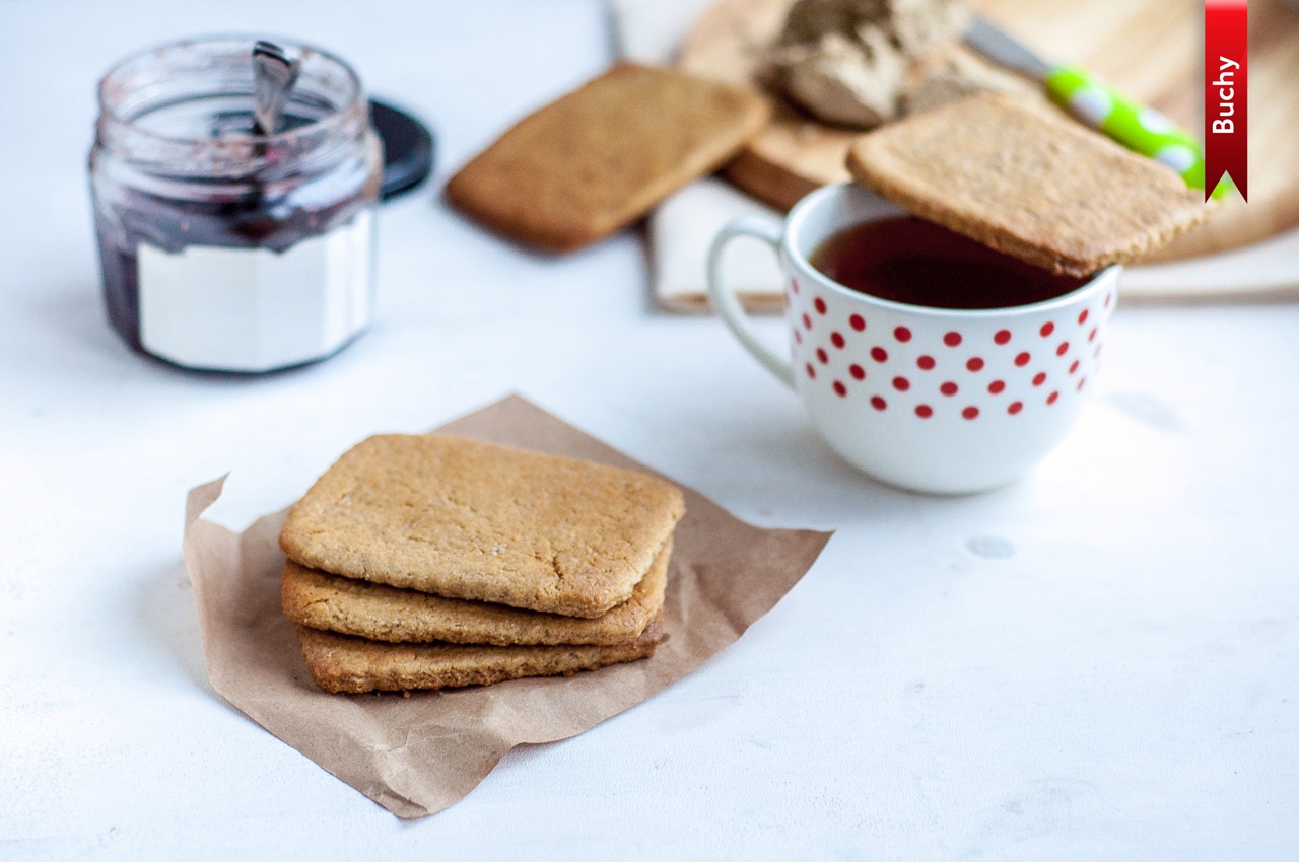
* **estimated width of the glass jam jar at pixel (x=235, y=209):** 89 millimetres
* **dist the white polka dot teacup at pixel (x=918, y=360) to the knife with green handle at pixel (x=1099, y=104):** 204 millimetres
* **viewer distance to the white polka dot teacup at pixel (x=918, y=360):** 555 millimetres
